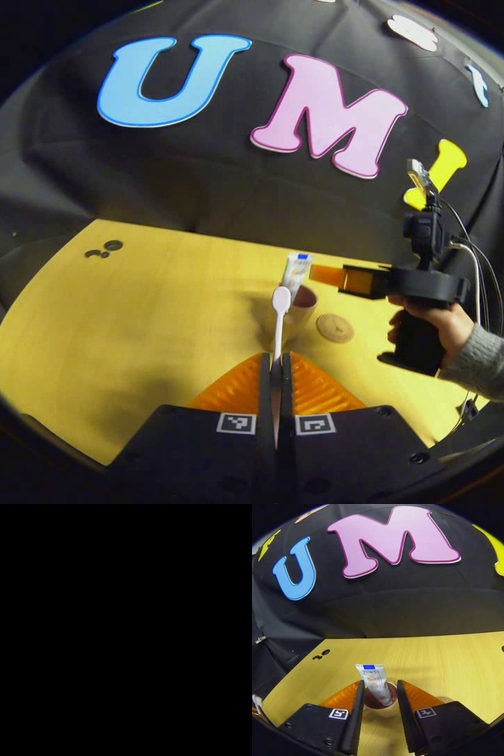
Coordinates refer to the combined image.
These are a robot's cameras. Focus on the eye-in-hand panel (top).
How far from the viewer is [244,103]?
0.383 meters

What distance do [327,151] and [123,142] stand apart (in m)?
0.490

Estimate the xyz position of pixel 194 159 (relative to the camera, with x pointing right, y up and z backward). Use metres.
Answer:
(-0.137, 0.240, -0.469)

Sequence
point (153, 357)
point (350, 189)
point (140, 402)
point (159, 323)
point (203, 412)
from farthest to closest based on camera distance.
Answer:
point (350, 189) → point (159, 323) → point (153, 357) → point (140, 402) → point (203, 412)

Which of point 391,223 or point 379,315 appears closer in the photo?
point 379,315

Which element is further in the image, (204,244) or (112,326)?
(204,244)

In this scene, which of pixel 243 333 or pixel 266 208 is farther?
pixel 266 208

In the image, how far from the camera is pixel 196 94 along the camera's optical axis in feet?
1.150

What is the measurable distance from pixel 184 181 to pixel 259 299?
0.360 m

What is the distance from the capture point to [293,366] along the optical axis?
0.111m

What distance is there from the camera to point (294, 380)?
0.308ft

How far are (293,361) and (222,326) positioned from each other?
27.5cm

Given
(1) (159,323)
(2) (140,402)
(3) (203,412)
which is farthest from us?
(1) (159,323)

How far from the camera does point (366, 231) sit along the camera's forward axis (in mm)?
623

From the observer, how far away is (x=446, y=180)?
1.601 ft

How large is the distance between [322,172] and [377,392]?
55.4 centimetres

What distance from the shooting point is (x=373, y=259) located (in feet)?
2.304

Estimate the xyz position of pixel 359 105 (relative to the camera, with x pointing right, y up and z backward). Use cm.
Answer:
(23.6, 40.0, -37.7)

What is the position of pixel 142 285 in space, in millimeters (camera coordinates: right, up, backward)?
(-224, -75, -412)

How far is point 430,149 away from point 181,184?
0.709 m

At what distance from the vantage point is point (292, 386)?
0.089 metres

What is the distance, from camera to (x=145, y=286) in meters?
0.413

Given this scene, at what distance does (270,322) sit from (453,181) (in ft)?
2.552
